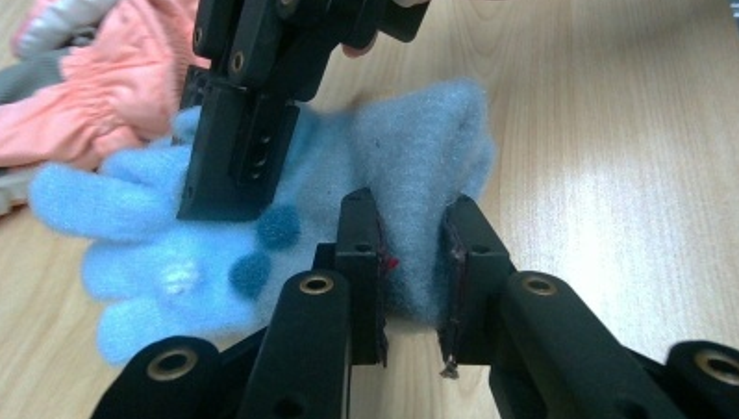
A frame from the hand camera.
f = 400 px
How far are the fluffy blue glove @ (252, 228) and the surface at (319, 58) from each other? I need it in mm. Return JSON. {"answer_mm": 50}
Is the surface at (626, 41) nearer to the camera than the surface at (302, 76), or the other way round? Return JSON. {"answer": "surface at (302, 76)"}
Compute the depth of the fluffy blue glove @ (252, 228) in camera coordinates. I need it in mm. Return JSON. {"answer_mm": 108}
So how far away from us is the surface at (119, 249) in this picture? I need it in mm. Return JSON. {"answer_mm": 109}
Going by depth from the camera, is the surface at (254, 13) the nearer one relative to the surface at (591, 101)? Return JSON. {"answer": true}
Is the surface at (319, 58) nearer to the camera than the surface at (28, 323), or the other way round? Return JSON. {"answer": "surface at (319, 58)"}
